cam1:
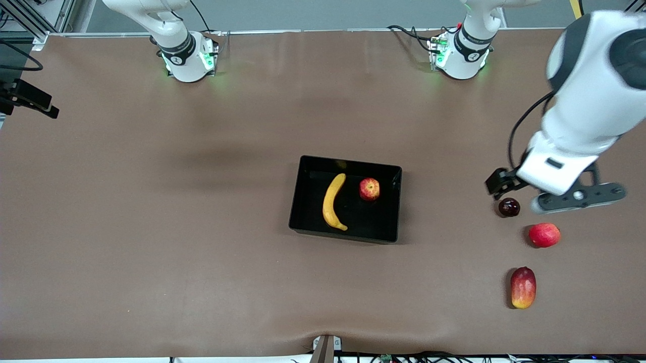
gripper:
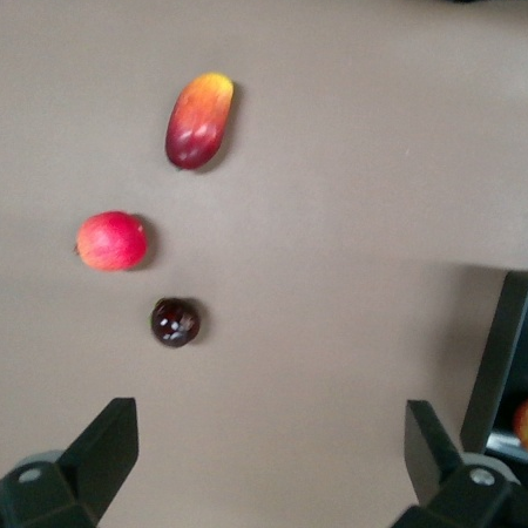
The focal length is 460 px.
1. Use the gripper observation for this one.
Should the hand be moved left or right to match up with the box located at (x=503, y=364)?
right
